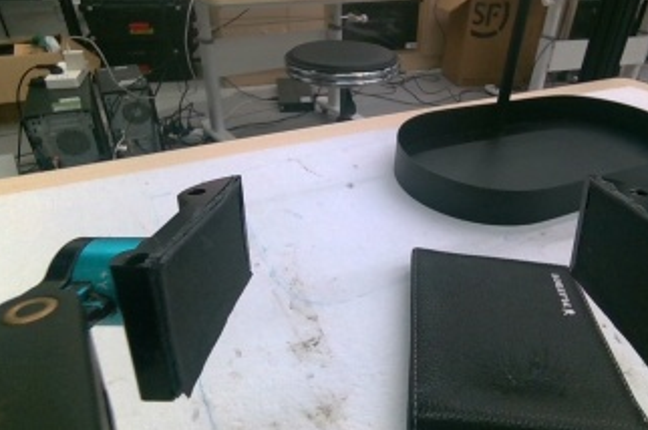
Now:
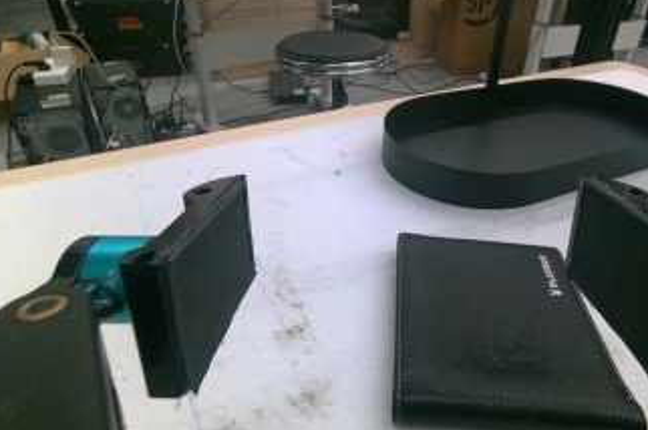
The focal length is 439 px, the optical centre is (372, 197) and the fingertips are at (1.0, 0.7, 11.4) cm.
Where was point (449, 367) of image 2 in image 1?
[465, 385]
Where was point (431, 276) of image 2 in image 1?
[445, 292]
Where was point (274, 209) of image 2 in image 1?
[288, 221]
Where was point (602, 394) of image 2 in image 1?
[617, 416]
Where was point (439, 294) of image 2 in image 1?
[454, 310]
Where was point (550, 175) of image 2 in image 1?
[561, 193]
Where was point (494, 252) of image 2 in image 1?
[506, 269]
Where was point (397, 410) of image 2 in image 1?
[413, 427]
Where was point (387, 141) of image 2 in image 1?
[399, 154]
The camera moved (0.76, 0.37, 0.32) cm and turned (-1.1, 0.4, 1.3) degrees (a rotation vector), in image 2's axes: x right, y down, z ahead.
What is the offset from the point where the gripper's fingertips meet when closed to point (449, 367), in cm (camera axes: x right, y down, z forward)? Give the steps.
In image 1: (465, 385)
Lens distortion: small
Without the rotation = (465, 385) rotated by (1.1, -0.4, -1.3) degrees = (465, 373)
Parallax in x = 465 - 449 = 16 px
Pixels from centre = 465 - 372 = 93 px
Depth = (focal length * move right - pixels from centre * move ahead) / parallax = (439 * 0.76 - 93 * 0.32) / 16 = (333.64 - 29.76) / 16 = 303.88 / 16 = 19.0 cm
Right of the camera = (x - centre x) * depth / focal length = (449 - 372) * 19.0 / 439 = 3.3 cm
Down from the camera = (y - centre y) * depth / focal length = (367 - 197) * 19.0 / 439 = 7.4 cm
From the fingertips = (right, down, depth) - fingertips = (3.3, 7.4, 19.0) - (1.0, 0.7, 11.4) = (2.3, 6.7, 7.6) cm
If I closed now, would that point be between the fingertips? no
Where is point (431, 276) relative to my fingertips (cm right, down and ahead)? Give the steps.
In image 1: (445, 292)
Lens distortion: small
Without the rotation = (445, 292) rotated by (1.1, -0.4, -1.3) degrees = (444, 281)
Parallax in x = 444 - 431 = 13 px
Pixels from centre = 444 - 372 = 72 px
Depth = (focal length * move right - pixels from centre * move ahead) / parallax = (439 * 0.76 - 72 * 0.32) / 13 = (333.64 - 23.04) / 13 = 310.6 / 13 = 23.9 cm
Right of the camera = (x - centre x) * depth / focal length = (431 - 372) * 23.9 / 439 = 3.2 cm
Down from the camera = (y - centre y) * depth / focal length = (276 - 197) * 23.9 / 439 = 4.3 cm
From the fingertips = (right, down, depth) - fingertips = (3.2, 4.3, 23.9) - (1.0, 0.7, 11.4) = (2.2, 3.6, 12.5) cm
If I closed now, would that point be between the fingertips? no
